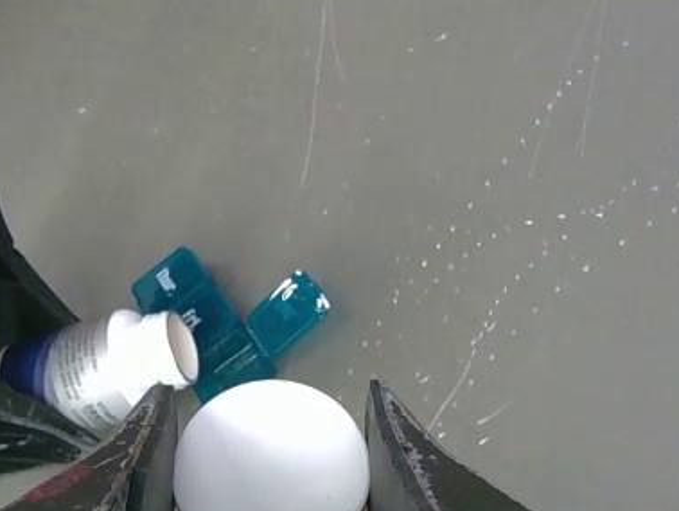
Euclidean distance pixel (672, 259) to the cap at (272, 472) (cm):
27.1
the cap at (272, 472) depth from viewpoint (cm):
12.9
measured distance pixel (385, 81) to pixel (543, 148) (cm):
10.1
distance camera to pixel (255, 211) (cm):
40.5
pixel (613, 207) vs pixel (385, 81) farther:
pixel (385, 81)
